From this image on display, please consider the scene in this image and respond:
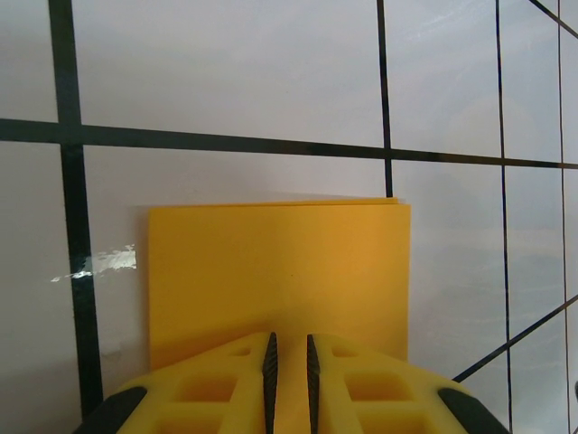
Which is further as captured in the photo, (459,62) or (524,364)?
(524,364)

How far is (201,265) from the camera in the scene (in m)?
0.09

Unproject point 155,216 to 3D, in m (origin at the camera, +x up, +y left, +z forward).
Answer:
(0.001, 0.029, 0.079)

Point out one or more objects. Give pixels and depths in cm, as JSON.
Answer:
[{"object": "white gridded desk", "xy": [226, 90], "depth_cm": 9.0}]

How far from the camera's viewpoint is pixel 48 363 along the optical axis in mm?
67

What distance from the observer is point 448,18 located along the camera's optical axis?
0.16m

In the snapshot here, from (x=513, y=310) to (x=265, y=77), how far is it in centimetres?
19.0

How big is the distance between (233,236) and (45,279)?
4.0cm

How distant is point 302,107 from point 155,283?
0.06m

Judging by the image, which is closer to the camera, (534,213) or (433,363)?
(433,363)

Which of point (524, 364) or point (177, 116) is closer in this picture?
point (177, 116)

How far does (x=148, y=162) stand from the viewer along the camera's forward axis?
0.259 feet

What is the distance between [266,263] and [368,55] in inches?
3.21

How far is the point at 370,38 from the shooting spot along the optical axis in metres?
0.12

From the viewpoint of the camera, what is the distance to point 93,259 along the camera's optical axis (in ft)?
0.24

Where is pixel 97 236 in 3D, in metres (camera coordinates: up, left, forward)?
(-0.004, 0.039, 0.073)

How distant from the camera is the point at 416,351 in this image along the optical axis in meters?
0.14

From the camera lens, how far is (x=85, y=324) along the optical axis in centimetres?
7.1
